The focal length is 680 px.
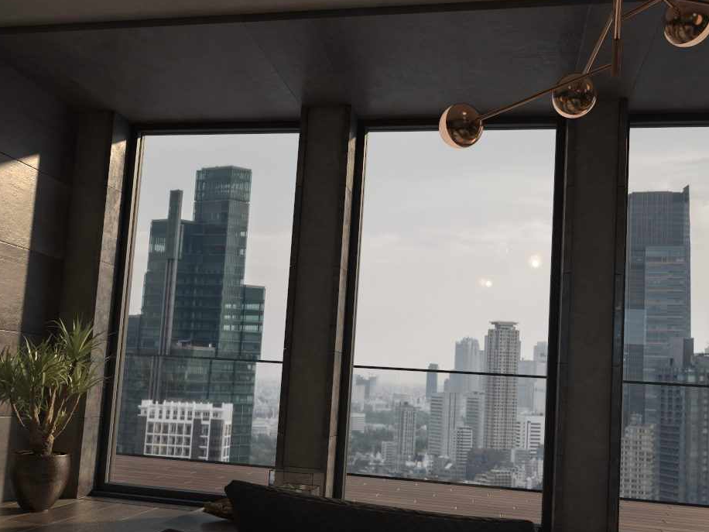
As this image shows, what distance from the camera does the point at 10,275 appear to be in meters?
4.85

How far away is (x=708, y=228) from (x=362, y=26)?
2.71m

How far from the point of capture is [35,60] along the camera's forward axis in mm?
4753

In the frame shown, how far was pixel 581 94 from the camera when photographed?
303 cm

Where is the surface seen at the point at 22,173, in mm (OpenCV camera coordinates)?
(-2365, -656, 4984)

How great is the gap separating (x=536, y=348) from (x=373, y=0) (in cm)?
252

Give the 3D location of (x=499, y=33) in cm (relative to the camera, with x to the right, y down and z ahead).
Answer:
(83, -131, 400)

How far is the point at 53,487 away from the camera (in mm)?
4460

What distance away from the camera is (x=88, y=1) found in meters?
4.08

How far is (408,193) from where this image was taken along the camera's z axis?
5.21 meters

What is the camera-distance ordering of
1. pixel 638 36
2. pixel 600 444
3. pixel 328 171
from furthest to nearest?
pixel 328 171 > pixel 600 444 > pixel 638 36

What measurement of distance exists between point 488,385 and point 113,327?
2987mm

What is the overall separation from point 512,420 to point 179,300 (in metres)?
2.73

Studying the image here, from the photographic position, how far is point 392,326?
504cm

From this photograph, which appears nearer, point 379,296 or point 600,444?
point 600,444

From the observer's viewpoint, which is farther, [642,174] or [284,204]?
[284,204]

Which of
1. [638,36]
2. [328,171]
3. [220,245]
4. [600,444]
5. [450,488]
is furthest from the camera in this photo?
[220,245]

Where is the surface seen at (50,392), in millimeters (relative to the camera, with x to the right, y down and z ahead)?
(-2224, 924, 4974)

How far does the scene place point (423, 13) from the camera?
386cm

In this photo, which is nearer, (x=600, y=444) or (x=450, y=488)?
(x=600, y=444)

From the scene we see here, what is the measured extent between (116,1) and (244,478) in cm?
331

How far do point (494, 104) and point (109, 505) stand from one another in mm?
3978

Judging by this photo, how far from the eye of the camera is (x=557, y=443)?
436 centimetres
